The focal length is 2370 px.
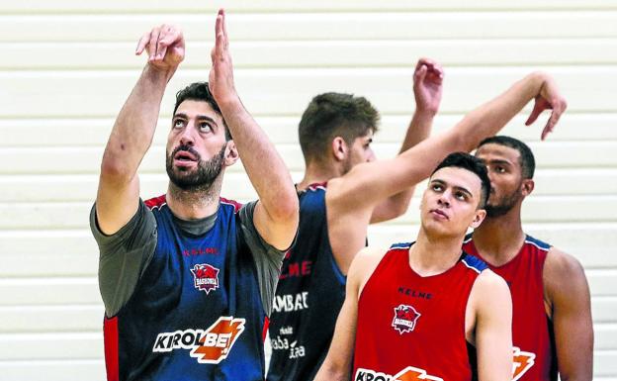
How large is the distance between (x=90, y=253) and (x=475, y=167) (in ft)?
13.5

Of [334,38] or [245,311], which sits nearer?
[245,311]

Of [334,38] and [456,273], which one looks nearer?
[456,273]

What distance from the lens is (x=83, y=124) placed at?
14500 millimetres

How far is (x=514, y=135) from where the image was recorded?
48.2ft

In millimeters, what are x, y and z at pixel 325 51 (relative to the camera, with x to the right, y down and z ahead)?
(108, -861, 14750)

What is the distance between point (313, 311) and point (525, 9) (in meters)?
3.55

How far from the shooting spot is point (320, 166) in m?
12.7

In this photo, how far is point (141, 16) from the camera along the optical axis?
48.1 feet

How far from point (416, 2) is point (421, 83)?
2.20 metres

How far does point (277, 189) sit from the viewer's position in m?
9.11

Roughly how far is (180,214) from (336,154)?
10.2 feet

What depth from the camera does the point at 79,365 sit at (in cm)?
1437

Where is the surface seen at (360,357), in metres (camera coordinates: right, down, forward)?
(0.22, 0.72, 10.20)

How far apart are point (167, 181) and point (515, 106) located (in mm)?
3374

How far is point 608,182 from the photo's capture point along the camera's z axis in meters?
14.9

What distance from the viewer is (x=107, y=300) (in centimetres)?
928

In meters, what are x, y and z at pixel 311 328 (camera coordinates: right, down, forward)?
(0.02, 0.70, 12.10)

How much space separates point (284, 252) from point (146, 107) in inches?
45.0

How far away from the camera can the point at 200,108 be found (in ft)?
32.3

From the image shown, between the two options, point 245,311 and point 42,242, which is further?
point 42,242
